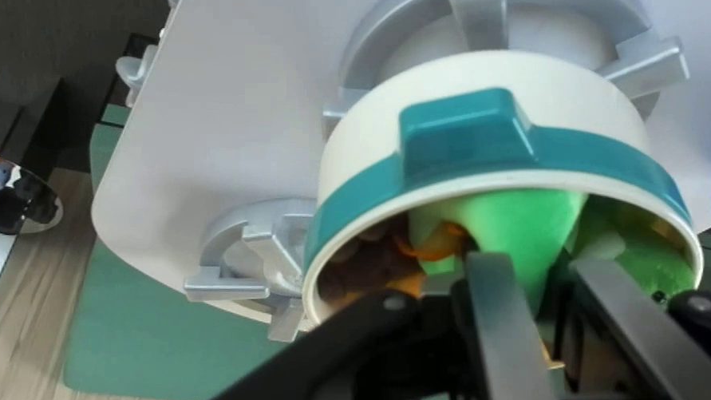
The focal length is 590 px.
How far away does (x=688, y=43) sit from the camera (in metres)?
0.217

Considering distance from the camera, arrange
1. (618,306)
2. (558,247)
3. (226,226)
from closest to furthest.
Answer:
(618,306)
(558,247)
(226,226)

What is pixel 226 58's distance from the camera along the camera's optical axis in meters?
0.235

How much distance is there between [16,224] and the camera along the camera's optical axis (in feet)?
6.094

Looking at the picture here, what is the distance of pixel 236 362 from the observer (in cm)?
182.7

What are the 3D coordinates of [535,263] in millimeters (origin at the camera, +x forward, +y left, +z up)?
(144, -45, -16)

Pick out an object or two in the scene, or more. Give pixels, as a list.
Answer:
- silvery burner ring (483, 8)
- white basket (574, 101)
- blocky teal handle (467, 135)

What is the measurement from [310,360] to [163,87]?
7.22 inches

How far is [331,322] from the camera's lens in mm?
111

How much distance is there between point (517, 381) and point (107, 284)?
1901 millimetres

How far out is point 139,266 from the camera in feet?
1.231

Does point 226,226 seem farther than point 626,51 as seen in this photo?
Yes

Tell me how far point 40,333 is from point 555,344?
2041 mm

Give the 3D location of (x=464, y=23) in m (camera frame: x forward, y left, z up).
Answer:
(0.185, -0.035, 0.057)

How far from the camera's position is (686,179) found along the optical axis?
28.3 cm

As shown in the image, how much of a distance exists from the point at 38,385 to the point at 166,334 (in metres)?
0.397

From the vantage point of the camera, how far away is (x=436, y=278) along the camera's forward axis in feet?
0.468

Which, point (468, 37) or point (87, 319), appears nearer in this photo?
point (468, 37)
